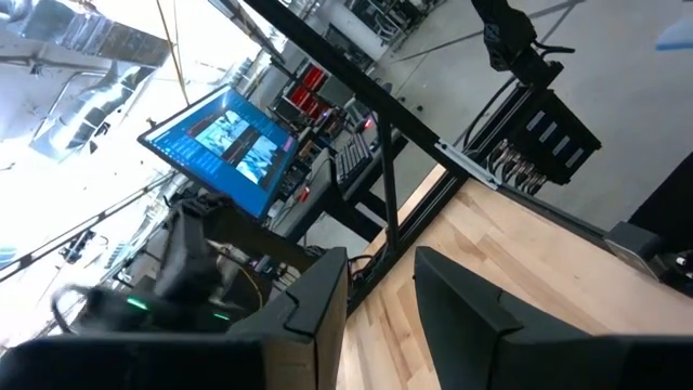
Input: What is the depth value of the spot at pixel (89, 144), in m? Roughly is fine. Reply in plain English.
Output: Roughly 3.8m from the viewpoint.
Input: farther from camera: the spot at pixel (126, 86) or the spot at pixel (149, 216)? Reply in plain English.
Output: the spot at pixel (149, 216)
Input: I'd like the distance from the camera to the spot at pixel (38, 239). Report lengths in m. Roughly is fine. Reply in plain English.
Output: 3.8m, roughly.
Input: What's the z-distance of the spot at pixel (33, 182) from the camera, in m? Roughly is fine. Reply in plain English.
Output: Depth: 3.5m.
